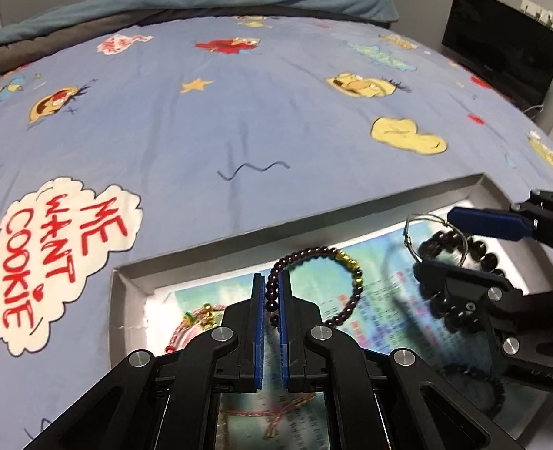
What distance separates the surface at (225,271) from the camera? Measure in cm. Answer: 14.9 cm
Would the surface at (377,167) be more than 40 cm from the camera in this shot? Return a boolean. Answer: False
Estimate depth: the surface at (167,88). Measure in cm. Answer: 30.3 cm
I'm trying to figure out if the surface at (216,150) or the surface at (145,78) is closer to the camera. Which? Answer: The surface at (216,150)
the depth at the surface at (388,32)? Measure in cm. Answer: 72.7 cm
